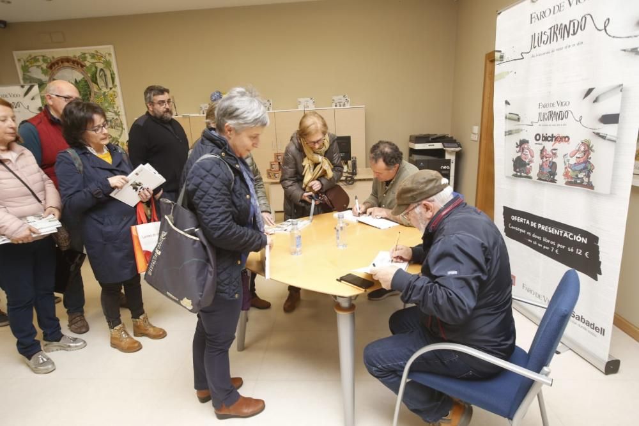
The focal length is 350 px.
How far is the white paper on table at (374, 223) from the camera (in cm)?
235.2
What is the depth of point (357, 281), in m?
1.54
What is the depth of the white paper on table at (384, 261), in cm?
170.7
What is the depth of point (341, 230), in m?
2.01
